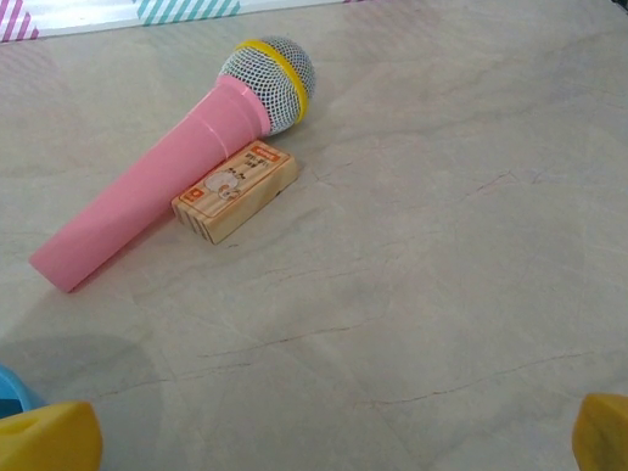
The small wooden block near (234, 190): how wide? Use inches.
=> Around 1.2in across.
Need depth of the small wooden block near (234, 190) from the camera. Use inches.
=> Roughly 9.2in.
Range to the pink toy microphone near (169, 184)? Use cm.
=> The pink toy microphone near (169, 184) sits about 23.0cm away.
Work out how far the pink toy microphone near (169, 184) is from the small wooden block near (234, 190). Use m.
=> My estimate is 0.031m.
